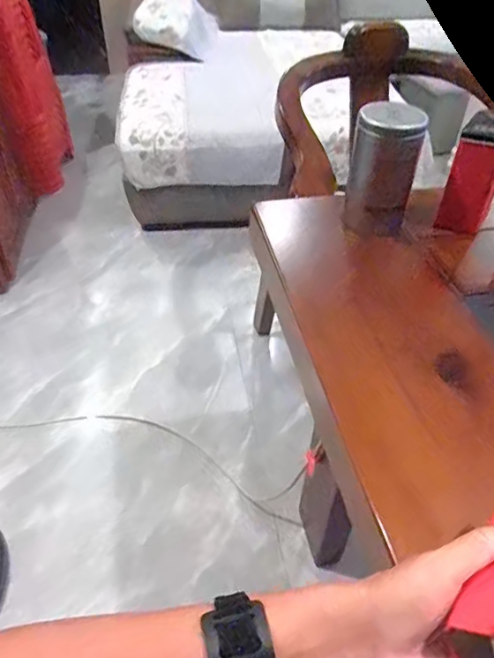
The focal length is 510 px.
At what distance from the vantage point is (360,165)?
2.234 feet

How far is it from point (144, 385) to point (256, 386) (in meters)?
0.308

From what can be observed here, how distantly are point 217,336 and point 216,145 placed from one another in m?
0.809

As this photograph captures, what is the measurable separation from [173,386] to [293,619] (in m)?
1.145

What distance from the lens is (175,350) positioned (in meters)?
1.508

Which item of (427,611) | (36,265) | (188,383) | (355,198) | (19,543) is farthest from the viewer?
(36,265)

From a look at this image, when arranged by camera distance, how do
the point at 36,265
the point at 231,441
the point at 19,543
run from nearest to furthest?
the point at 19,543 → the point at 231,441 → the point at 36,265

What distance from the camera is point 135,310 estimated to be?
165.0cm

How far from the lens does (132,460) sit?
1.208 meters

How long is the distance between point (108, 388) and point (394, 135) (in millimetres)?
995

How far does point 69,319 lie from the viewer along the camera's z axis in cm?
166.2

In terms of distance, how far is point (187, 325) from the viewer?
1618mm

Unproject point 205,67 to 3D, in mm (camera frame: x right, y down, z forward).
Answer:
(-201, -1257, 2467)

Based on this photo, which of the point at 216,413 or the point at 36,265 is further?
the point at 36,265

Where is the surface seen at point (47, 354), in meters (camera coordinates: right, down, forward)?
(-0.582, 0.073, 1.497)

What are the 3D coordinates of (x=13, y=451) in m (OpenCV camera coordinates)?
(-0.550, 0.288, 1.210)

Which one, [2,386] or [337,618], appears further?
[2,386]

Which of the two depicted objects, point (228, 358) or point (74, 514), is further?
point (228, 358)

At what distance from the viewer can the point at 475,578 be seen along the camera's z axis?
0.297 meters

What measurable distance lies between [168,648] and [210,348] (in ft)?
4.125

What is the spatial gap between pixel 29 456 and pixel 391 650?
43.16 inches

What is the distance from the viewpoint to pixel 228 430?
1.309 m

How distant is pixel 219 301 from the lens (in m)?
1.699
